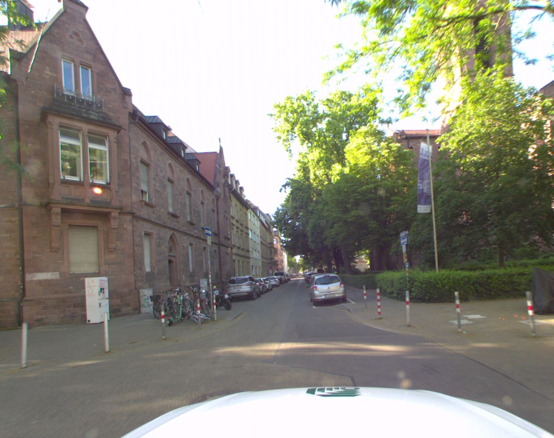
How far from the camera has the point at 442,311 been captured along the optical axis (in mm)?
9538

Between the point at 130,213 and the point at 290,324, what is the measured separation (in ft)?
32.6

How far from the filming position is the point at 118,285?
1537cm

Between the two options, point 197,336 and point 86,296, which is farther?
point 86,296

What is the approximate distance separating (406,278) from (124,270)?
12367 millimetres

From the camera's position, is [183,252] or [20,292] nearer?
[20,292]

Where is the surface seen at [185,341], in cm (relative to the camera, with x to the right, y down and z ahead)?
(-231, 314, 860)

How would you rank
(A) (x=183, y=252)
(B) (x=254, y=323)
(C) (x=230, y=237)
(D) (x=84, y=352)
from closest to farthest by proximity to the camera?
1. (D) (x=84, y=352)
2. (B) (x=254, y=323)
3. (A) (x=183, y=252)
4. (C) (x=230, y=237)

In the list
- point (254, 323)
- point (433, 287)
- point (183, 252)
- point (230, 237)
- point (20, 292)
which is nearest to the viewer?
point (254, 323)

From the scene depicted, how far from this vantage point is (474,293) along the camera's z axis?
11.4 m

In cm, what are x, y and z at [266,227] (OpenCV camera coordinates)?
(-175, 213, 7377)

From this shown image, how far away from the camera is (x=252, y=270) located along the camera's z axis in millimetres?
49773

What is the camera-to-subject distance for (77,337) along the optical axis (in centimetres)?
1077

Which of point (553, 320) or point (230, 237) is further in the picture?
point (230, 237)

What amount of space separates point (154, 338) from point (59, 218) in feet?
23.5

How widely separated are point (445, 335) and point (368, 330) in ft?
6.39

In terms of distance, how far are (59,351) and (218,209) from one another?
79.0ft

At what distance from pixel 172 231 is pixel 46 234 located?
24.3ft

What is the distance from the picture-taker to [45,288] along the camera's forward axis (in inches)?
549

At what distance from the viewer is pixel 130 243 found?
16.0 meters

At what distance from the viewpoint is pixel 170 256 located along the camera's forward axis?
21.3m

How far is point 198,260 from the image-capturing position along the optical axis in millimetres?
25632

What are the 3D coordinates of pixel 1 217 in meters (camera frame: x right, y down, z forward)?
(-10.27, 0.07, 14.45)
